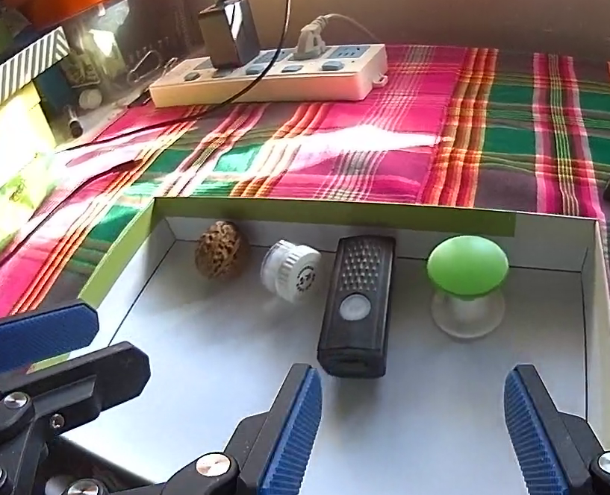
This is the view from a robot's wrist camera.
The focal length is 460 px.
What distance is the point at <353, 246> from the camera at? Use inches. 8 inches
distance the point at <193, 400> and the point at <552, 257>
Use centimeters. 18 centimeters
